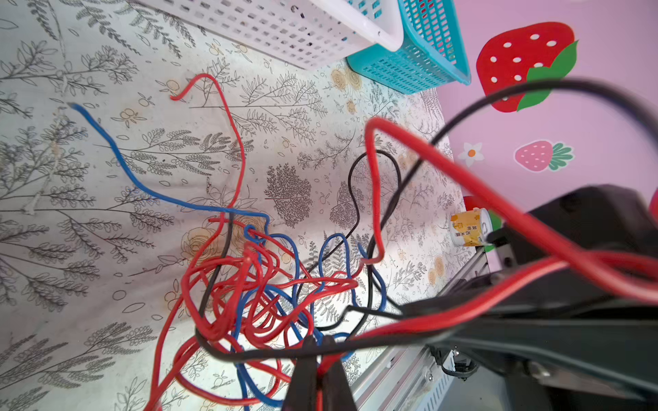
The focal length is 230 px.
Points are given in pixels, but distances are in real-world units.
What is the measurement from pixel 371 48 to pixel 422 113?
263mm

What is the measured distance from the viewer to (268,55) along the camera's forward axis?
0.832 feet

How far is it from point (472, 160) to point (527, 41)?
0.257m

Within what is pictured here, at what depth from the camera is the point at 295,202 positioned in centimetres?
24.5

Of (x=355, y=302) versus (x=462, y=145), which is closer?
(x=355, y=302)

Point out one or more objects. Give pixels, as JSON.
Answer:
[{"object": "cables", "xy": [256, 284]}]

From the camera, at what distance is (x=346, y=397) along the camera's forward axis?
0.063 m

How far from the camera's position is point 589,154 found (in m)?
0.481

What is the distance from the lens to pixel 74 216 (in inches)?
5.40

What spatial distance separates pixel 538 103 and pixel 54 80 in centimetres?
77.8

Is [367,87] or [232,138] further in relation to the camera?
[367,87]

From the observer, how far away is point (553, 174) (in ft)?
1.717

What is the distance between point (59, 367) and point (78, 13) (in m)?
0.206

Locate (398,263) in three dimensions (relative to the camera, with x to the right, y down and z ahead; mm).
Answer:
(122, 69, 355)

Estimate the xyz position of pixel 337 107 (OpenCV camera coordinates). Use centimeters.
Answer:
(2.5, -14.1, 31.9)

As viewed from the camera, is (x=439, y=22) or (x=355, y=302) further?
(x=439, y=22)

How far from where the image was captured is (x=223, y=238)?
191 millimetres

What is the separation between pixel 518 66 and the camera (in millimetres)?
537
